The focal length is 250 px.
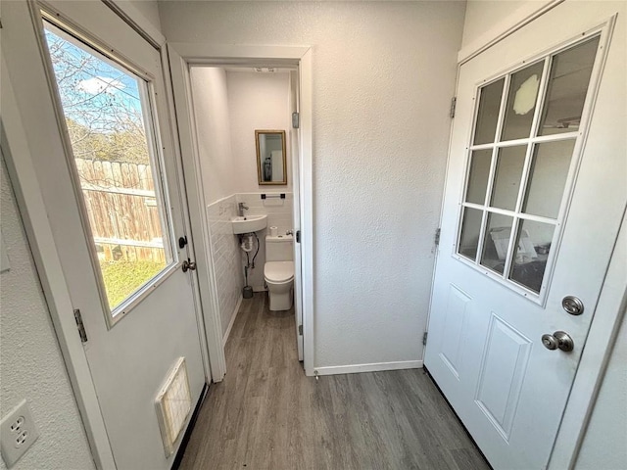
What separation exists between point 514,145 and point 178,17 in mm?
1706

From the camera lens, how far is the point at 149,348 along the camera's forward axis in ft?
3.43

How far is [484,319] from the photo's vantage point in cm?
126

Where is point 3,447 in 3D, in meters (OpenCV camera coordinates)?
(-0.59, 0.41, 0.47)

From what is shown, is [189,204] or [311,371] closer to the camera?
[189,204]

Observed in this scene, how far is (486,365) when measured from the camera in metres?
1.25

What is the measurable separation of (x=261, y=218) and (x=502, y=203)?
7.03ft

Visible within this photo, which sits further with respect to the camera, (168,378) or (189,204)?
(189,204)

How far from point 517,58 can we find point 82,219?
172 cm

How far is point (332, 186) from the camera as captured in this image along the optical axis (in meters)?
1.50

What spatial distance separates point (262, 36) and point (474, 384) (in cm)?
215

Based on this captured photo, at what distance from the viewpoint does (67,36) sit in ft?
2.39

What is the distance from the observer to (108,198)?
2.90 feet

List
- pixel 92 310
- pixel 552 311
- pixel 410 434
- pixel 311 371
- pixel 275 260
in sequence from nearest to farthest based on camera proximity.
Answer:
pixel 92 310 → pixel 552 311 → pixel 410 434 → pixel 311 371 → pixel 275 260

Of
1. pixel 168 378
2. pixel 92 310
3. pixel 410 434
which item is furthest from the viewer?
pixel 410 434

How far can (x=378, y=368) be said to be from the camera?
1848mm

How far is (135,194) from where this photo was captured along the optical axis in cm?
105

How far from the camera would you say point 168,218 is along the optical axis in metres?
1.28

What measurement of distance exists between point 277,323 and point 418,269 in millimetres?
1448

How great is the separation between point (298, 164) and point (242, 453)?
165cm

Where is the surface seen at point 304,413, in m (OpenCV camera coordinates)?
(-0.06, 1.10, 1.53)

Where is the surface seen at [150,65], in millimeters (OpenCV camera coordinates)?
(-738, -769, 1124)

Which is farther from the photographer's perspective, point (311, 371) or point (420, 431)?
point (311, 371)
